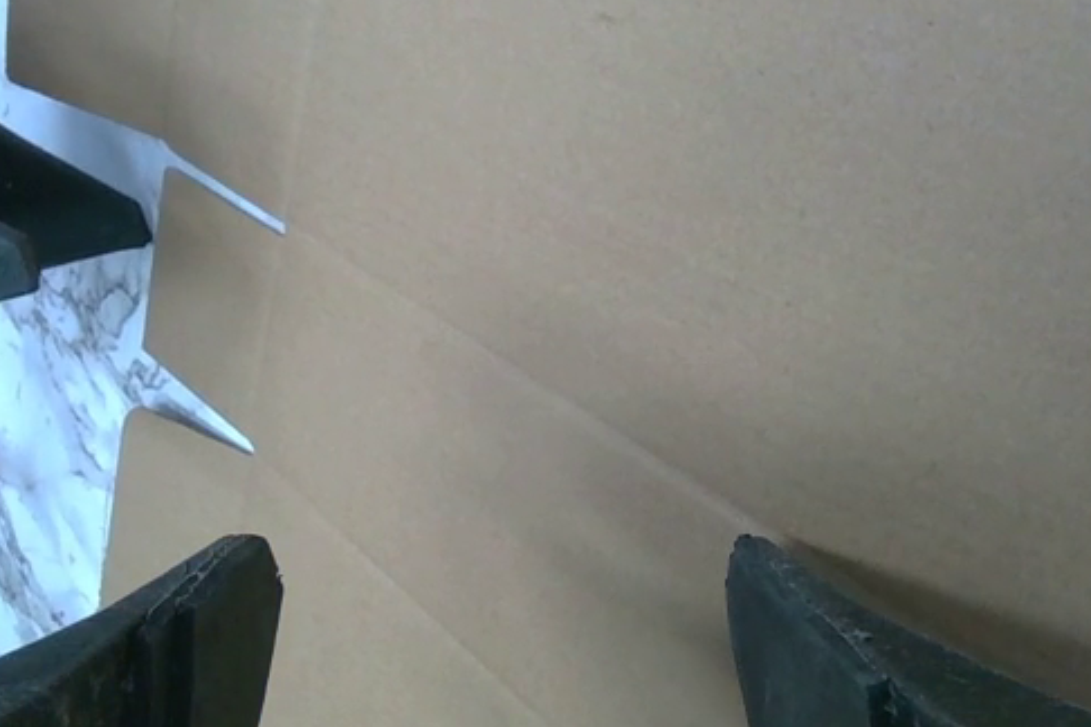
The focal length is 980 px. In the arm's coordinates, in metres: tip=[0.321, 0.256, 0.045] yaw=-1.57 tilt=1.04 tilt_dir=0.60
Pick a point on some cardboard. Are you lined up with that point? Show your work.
Cardboard: at (887, 225)
Where the gripper would land if lowered straight down: (623, 529)
Error right in the picture ≈ 0.047 m
Error up in the picture ≈ 0.048 m
Picture right, in the arm's axes = (cos(yaw), sin(yaw)) = (cos(-1.57), sin(-1.57)) = (0.001, -1.000)
Picture up, in the arm's axes = (-sin(yaw), cos(yaw)) = (1.000, 0.001)
Move = error right × picture right + error up × picture up = 0.047 × (0.001, -1.000) + 0.048 × (1.000, 0.001) = (0.048, -0.047) m
Target = tip + move = (0.321, 0.256) + (0.048, -0.047) = (0.369, 0.209) m
Distance to move = √(0.048² + (-0.047)²) = 0.067 m
Lined up (within 0.02 m)? 0.067 ≥ 0.02, so no
